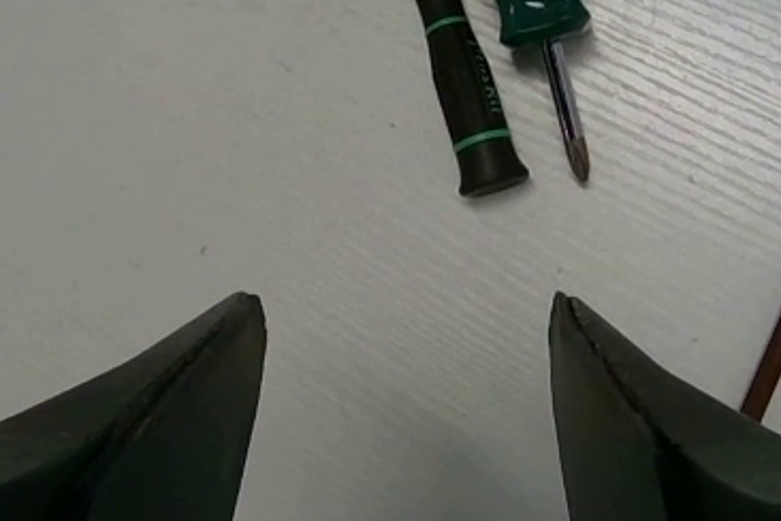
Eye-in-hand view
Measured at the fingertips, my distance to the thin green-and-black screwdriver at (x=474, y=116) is 0.092 m.
